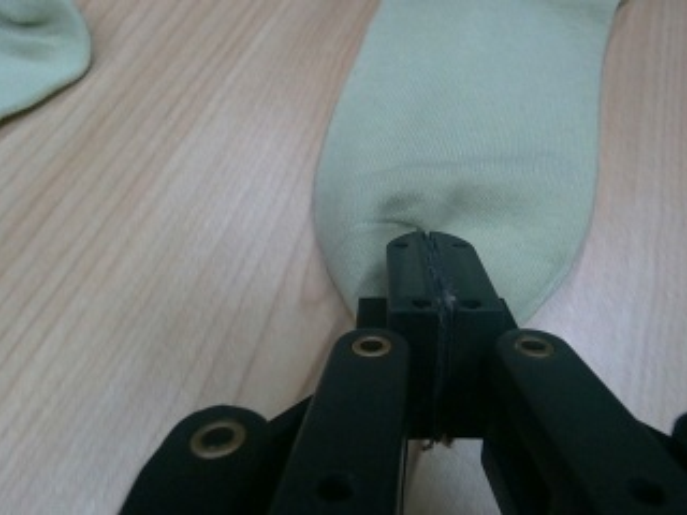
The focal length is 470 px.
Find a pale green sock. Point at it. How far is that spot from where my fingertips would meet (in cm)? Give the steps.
Where the fingertips would meet: pixel (422, 288), depth ≈ 11.4 cm
Pale green sock: pixel (460, 155), depth ≈ 11.6 cm
Forward = object depth - fingertip depth = 11.6 - 11.4 = 0.2 cm
Right of the fingertips ≈ 1.0 cm
Down from the fingertips ≈ -3.3 cm
Total distance = sqrt(forward^2 + right^2 + down^2) = sqrt(0.2^2 + 1.0^2 + (-3.3)^2) = 3.5 cm
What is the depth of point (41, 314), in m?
0.109
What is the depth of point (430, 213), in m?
0.107
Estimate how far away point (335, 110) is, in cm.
14.0
